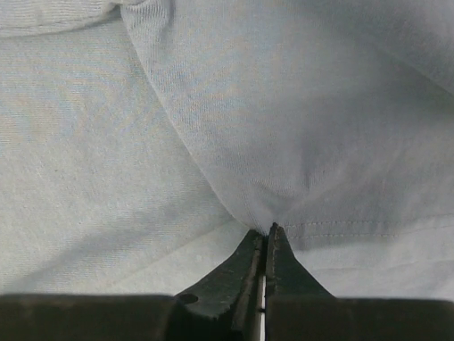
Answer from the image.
In this wrist-cam shot, is the cloth near 375,116 on the left or the right side of the fingers? Reply in plain English. It's right for the cloth near 375,116.
If the hand keeps moving straight where it points, how far until the fingertips are level with the cloth near 375,116, in centimetres? Reply in plain English. Approx. 3.5 cm.
